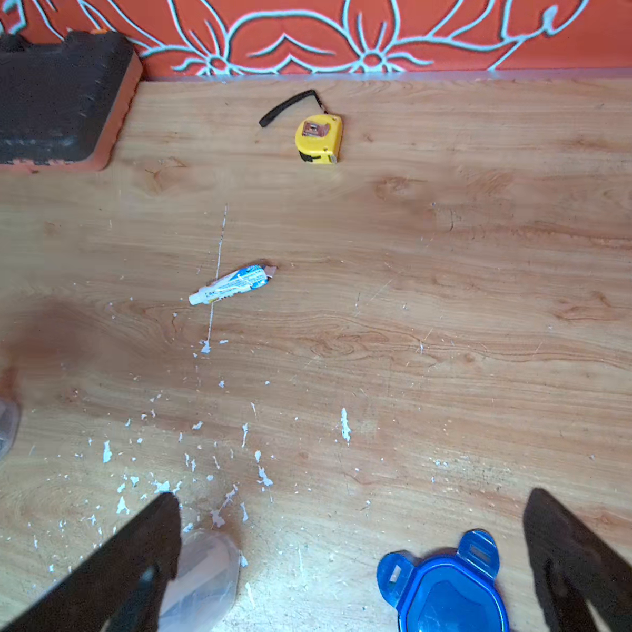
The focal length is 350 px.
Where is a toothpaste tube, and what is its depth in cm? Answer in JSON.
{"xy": [230, 285], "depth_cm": 39.0}
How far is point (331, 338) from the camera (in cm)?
37.2
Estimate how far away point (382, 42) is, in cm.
46.3
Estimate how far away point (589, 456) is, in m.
0.307
